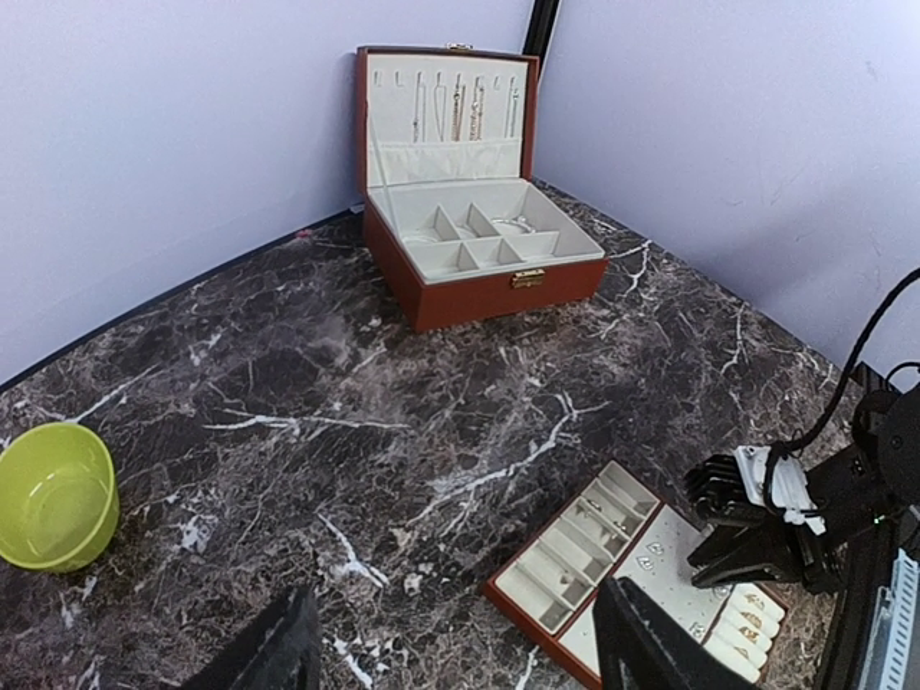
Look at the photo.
Which way is the lime-green bowl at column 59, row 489, left or right of the gripper jaws?
Answer:
left
How much further along its pointing direction must the tool tip go to reach the level of the lime-green bowl in millimetres?
Answer:
150
